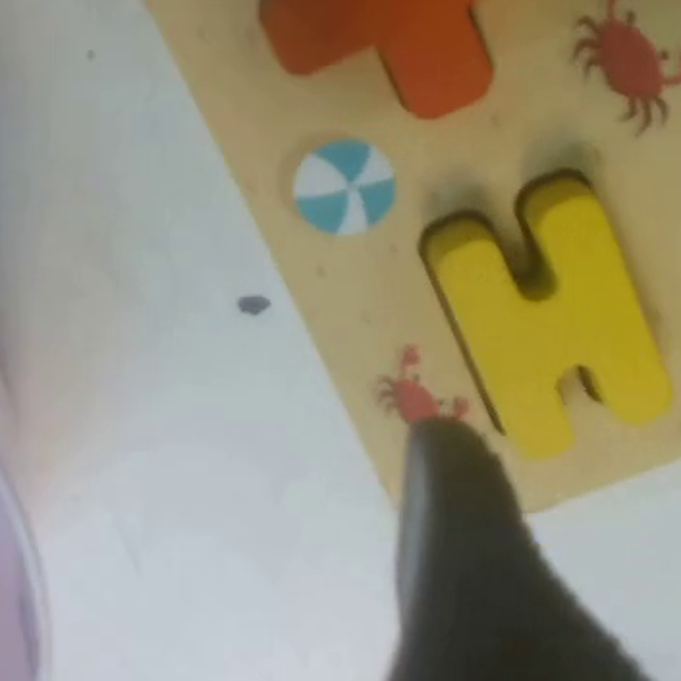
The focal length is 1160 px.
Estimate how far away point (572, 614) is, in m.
0.078
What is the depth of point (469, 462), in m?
0.102
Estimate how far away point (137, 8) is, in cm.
15.8
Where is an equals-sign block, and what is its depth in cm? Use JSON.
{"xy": [550, 309], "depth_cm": 15.9}
